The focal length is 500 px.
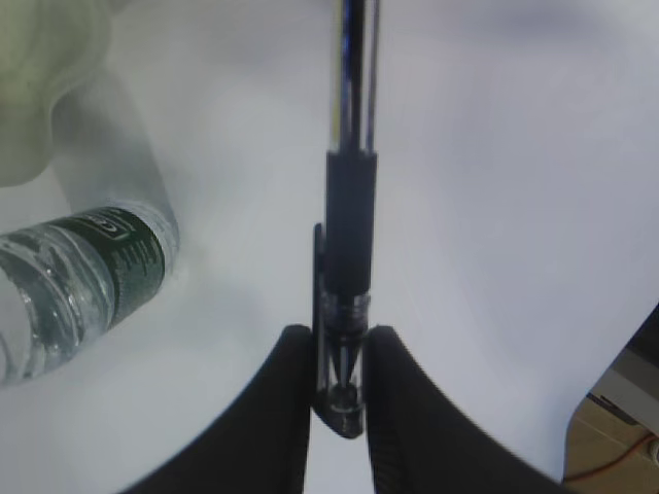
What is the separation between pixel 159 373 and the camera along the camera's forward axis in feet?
1.08

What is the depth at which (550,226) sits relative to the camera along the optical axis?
289mm

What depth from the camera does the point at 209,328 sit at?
1.049ft

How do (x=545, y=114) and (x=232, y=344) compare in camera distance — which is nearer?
(x=545, y=114)

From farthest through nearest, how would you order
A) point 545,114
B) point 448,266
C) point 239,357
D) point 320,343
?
point 239,357 > point 448,266 > point 545,114 > point 320,343

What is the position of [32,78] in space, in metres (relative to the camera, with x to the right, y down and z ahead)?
(-0.168, -0.086, 0.289)

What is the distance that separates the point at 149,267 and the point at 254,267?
64 mm

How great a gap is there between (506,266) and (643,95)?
114mm

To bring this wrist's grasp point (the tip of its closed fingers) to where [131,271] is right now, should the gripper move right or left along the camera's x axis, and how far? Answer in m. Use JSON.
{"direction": "left", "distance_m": 0.099}

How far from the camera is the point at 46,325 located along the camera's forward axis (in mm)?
194

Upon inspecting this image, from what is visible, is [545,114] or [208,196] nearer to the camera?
[545,114]

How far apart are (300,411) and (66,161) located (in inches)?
10.58

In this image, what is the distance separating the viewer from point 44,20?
0.28 m

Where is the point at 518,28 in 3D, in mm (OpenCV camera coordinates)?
(98, -105, 266)

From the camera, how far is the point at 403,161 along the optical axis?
0.29 meters

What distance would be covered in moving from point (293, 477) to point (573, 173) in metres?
0.25

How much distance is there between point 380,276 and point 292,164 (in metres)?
0.08

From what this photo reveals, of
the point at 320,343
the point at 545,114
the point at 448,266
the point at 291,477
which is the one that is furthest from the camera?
the point at 448,266

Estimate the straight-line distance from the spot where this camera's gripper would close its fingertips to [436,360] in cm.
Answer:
20.8

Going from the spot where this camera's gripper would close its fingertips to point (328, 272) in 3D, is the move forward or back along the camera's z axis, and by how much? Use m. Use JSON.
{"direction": "back", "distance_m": 0.019}

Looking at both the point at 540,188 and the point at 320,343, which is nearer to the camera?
the point at 320,343

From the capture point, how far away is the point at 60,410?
342mm

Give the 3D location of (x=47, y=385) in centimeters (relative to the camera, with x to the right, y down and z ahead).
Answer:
(-18.6, 10.3, 33.8)

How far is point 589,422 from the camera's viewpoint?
1061 millimetres

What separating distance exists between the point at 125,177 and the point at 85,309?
0.366 ft

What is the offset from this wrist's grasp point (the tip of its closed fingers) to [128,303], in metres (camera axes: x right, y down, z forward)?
(-0.100, 0.004, 0.126)

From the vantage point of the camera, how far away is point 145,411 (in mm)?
337
